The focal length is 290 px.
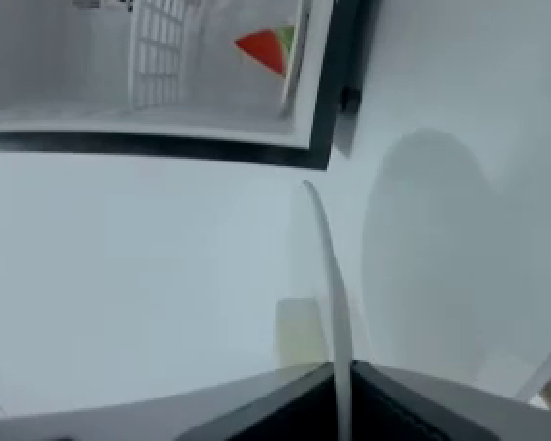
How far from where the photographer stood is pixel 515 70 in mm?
92

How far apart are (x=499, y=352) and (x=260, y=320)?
798 mm

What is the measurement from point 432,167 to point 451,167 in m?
0.019

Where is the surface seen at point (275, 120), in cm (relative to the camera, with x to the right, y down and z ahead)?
(-0.2, -9.9, 28.6)

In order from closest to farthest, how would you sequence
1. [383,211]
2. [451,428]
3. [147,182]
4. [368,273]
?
1. [451,428]
2. [383,211]
3. [368,273]
4. [147,182]

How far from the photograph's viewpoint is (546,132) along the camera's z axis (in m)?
0.080

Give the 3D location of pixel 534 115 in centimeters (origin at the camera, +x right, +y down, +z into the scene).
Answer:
(10.3, -4.5, 8.5)

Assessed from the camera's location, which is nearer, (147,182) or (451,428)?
(451,428)

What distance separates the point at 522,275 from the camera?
0.095 m

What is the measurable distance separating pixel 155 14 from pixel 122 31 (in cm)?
15.8

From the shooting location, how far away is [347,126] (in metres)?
0.308

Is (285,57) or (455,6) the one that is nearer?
(455,6)

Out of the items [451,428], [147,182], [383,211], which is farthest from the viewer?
[147,182]

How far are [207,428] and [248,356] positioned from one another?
955 millimetres

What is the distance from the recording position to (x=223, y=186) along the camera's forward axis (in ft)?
2.162

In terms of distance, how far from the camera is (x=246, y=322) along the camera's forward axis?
854 mm

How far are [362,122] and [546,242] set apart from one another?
0.699 ft

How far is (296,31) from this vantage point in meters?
0.245

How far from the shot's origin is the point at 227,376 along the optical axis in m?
0.972

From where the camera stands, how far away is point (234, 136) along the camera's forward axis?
0.265m

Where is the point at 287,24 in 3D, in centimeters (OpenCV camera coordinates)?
(0.5, -29.0, 39.1)

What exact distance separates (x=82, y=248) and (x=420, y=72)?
828 millimetres

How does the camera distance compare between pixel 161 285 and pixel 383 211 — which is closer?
pixel 383 211
